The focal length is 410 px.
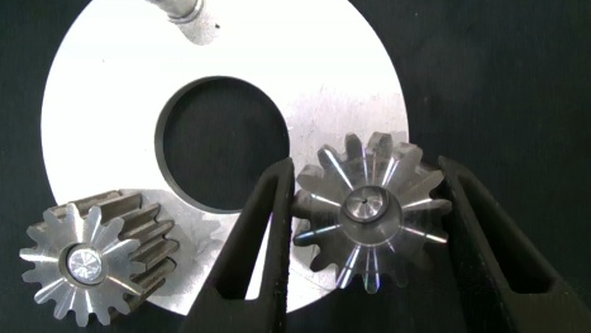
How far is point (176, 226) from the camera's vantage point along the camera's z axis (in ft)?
0.530

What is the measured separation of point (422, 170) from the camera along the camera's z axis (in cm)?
10.3

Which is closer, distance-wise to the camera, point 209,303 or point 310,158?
point 209,303

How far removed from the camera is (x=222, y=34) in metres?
0.153

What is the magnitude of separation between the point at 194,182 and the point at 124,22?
6.3cm

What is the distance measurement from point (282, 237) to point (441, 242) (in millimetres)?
41

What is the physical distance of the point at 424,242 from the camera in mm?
100

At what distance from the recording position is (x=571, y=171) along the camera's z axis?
0.146 m

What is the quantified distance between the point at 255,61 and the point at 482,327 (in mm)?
115

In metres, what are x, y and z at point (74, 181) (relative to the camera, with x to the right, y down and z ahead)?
(-0.085, 0.006, 0.164)

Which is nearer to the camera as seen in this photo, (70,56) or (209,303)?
(209,303)

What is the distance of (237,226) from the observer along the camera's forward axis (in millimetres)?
94

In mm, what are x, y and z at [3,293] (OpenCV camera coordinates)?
(-123, 54, 181)

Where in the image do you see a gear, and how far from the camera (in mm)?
(370, 210), 101 mm

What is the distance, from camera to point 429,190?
101 millimetres

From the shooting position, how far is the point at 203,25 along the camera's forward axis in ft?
0.504

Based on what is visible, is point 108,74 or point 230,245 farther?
point 108,74

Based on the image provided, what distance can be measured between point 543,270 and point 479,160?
8.1 cm
